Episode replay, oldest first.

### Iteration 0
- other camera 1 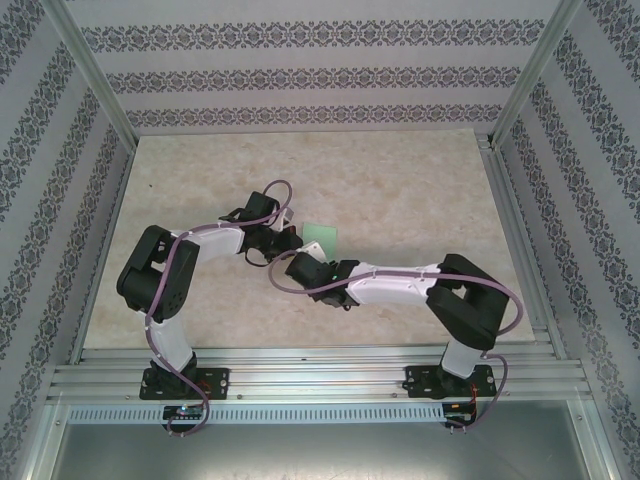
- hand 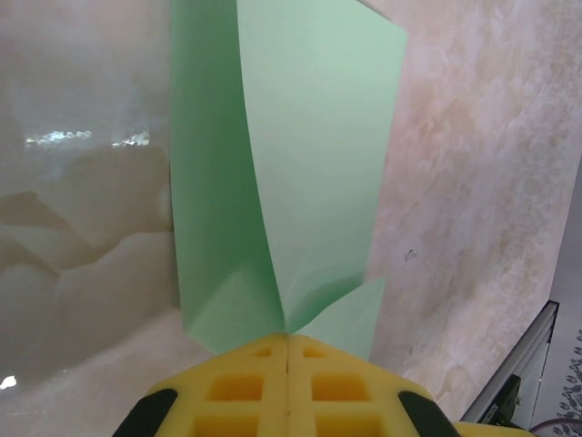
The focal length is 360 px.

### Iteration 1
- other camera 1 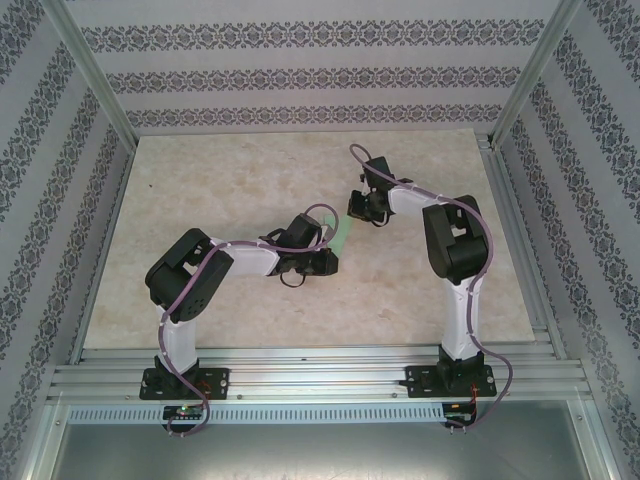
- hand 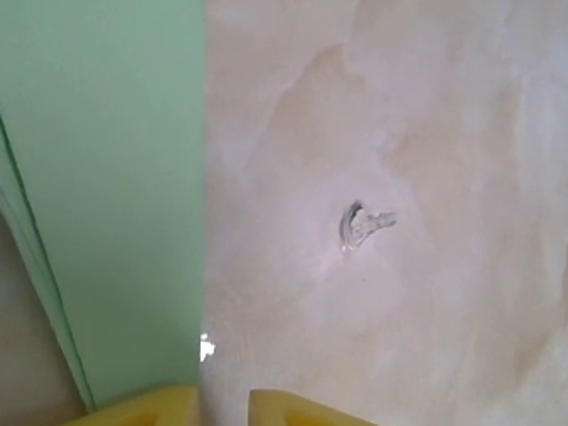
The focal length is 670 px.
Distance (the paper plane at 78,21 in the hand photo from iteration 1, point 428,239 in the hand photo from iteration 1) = 8.1 centimetres.
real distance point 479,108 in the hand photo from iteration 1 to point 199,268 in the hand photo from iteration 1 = 7.6 centimetres.
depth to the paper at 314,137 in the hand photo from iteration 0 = 13.0 centimetres.
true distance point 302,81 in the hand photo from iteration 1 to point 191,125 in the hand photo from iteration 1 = 2.9 centimetres.
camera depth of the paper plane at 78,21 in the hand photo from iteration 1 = 7.1 centimetres.
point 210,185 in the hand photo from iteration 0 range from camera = 10.4 centimetres.
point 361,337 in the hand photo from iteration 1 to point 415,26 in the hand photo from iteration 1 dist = 5.7 centimetres.
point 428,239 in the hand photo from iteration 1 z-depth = 13.0 centimetres.
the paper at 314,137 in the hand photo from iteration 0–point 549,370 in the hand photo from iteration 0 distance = 77.5 centimetres.
